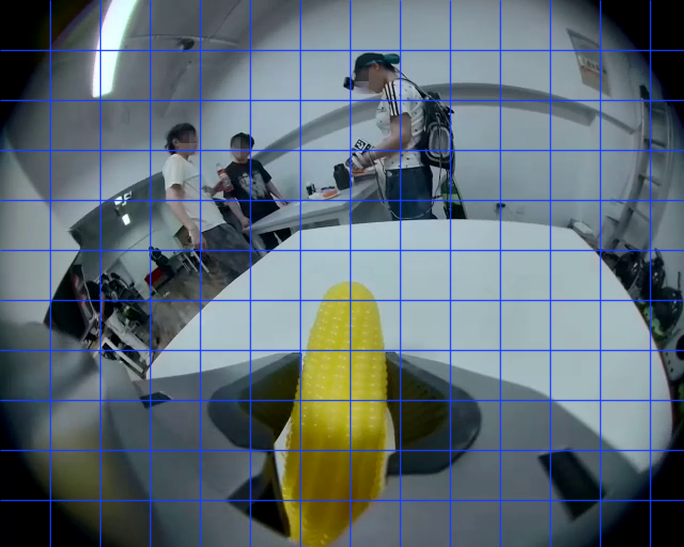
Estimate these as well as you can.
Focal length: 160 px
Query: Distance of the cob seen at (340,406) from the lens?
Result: 72 mm.
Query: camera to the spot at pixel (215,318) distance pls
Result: 287 mm.
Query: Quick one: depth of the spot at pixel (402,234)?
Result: 346 mm.
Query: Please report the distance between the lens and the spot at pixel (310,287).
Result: 285 mm.
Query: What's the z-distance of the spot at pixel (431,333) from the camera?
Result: 158 mm.
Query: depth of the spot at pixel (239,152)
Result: 1148 mm.
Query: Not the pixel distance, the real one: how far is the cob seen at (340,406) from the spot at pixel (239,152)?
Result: 1882 mm.
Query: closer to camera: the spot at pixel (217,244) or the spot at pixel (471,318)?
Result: The spot at pixel (471,318).
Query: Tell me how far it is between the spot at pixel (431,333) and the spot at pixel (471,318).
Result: 53 mm.
